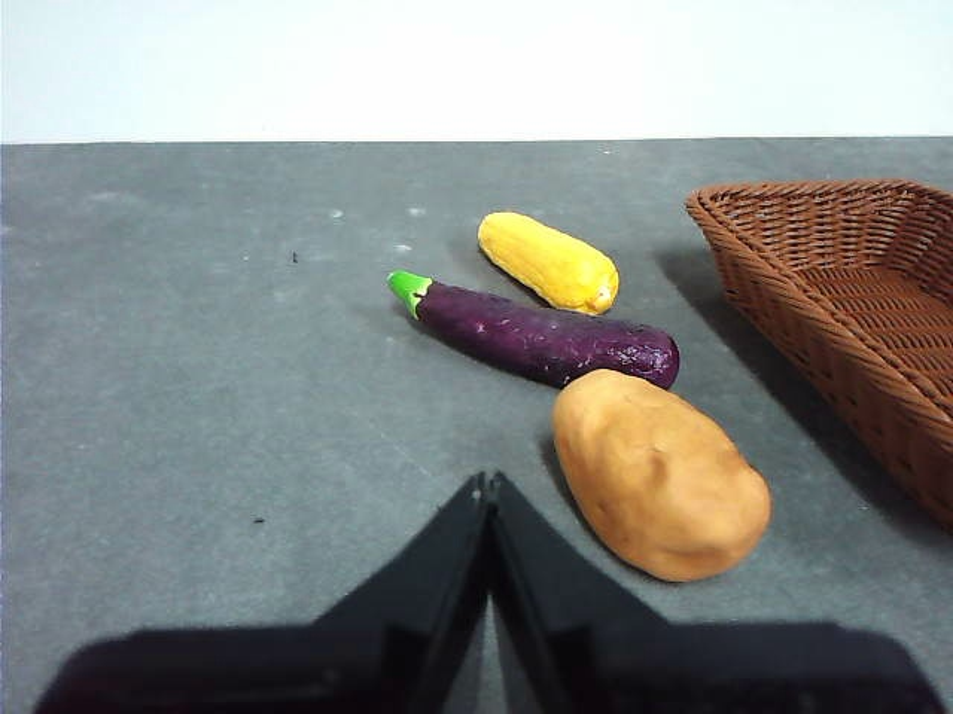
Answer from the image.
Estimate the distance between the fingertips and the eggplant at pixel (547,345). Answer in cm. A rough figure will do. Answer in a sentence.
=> The Euclidean distance from the gripper fingertips to the eggplant at pixel (547,345) is 22 cm.
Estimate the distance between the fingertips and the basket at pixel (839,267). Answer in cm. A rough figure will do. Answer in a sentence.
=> The Euclidean distance from the gripper fingertips to the basket at pixel (839,267) is 44 cm.
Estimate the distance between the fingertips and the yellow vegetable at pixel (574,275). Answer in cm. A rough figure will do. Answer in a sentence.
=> The Euclidean distance from the gripper fingertips to the yellow vegetable at pixel (574,275) is 29 cm.
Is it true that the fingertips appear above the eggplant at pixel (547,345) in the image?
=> No.
